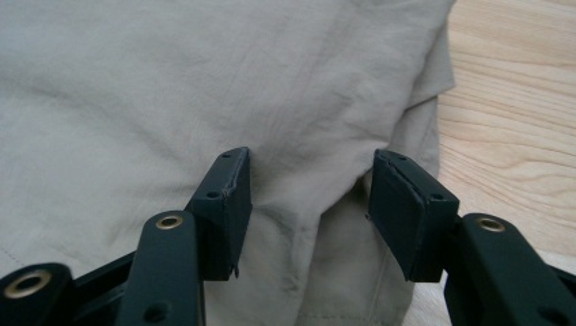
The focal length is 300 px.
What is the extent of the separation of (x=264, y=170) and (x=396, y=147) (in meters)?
0.051

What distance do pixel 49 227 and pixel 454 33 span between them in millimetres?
214

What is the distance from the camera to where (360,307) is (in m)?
0.083

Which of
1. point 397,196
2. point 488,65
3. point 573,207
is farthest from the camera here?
point 488,65

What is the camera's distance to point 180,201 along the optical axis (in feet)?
0.335

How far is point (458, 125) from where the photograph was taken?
0.134 m

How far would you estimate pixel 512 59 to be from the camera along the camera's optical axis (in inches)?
6.09

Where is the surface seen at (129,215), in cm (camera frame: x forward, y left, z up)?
(10.1, 5.4, -1.8)

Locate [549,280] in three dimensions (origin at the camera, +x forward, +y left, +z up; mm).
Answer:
(51, -46, -21)

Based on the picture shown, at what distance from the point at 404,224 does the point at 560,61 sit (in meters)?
0.148

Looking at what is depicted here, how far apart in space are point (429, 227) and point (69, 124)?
151 millimetres

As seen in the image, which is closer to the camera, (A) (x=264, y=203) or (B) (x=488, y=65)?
(A) (x=264, y=203)

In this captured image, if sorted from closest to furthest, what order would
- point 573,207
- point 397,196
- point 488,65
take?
point 397,196
point 573,207
point 488,65

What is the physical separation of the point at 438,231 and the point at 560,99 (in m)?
0.123

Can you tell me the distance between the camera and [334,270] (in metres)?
0.089

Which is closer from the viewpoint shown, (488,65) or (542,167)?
(542,167)

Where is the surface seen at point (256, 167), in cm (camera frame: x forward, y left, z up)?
(10.9, 1.2, -0.2)

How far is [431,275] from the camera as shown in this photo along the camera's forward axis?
7.5 centimetres

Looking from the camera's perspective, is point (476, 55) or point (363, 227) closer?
point (363, 227)

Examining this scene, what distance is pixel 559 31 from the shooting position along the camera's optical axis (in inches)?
6.42

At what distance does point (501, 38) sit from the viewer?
164 mm

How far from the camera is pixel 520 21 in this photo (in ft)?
0.560

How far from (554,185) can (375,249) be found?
84 millimetres
